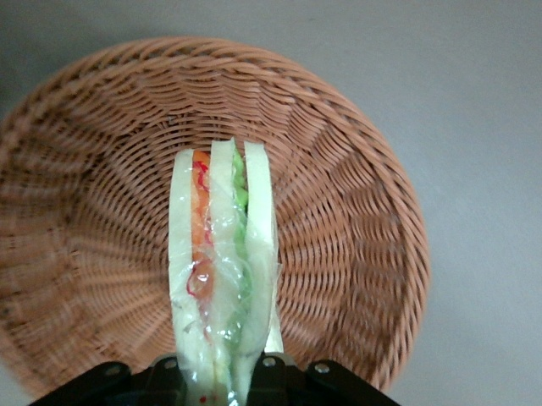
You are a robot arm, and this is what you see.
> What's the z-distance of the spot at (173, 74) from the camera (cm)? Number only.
19.2
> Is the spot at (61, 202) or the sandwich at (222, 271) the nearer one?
sandwich at (222, 271)
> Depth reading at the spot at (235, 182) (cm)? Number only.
12.7
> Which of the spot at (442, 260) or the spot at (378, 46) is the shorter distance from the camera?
spot at (378, 46)
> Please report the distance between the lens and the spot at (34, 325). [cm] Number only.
23.3
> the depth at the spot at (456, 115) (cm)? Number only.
23.6
